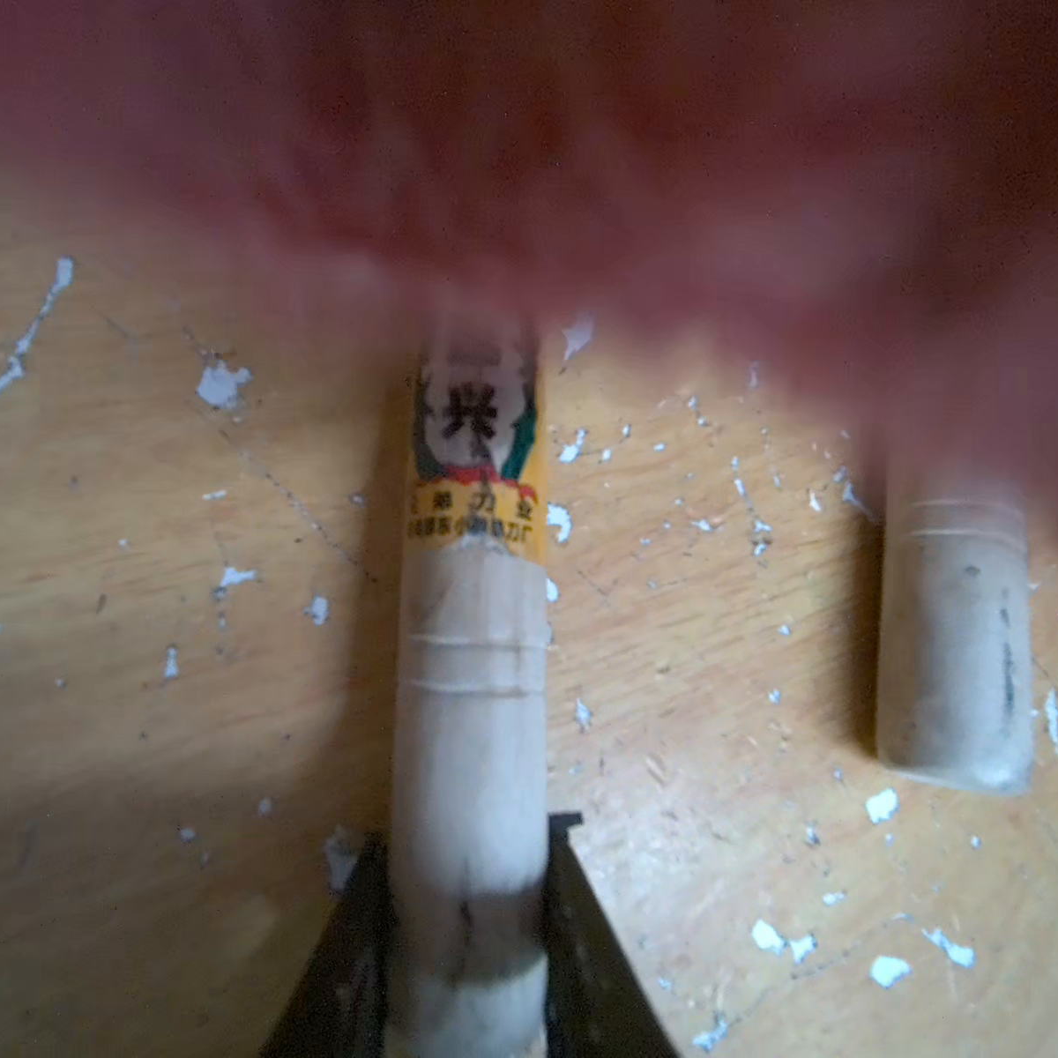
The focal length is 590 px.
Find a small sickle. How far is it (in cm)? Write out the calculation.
Location: (467, 713)
Edges: (397, 691), (543, 689)
Size in pixels = √((543 - 397)² + (691 - 689)²) = 146 px
Physical size ≈ 2.2 cm
Distance from the camera = focal length · physical size / size in pixels = 590 · 2.2 / 146 = 8.9 cm
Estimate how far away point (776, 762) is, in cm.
12.0
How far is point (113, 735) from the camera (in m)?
0.09
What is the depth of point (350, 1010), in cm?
6.3
